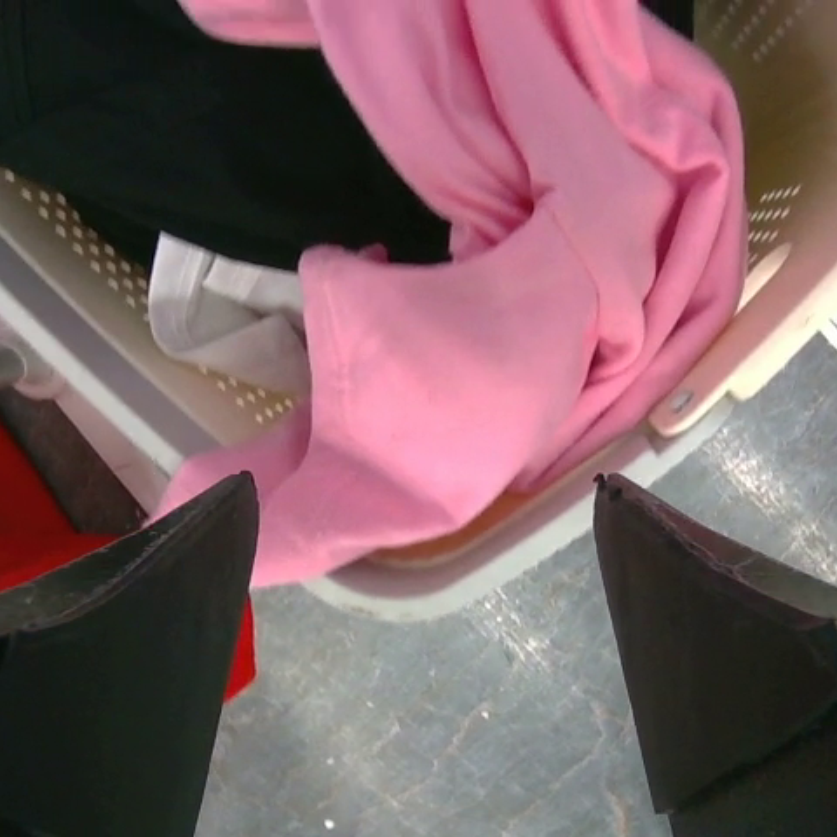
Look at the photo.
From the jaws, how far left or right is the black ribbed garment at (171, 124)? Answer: left by 8.4 cm
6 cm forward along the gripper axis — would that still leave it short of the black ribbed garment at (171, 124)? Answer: yes
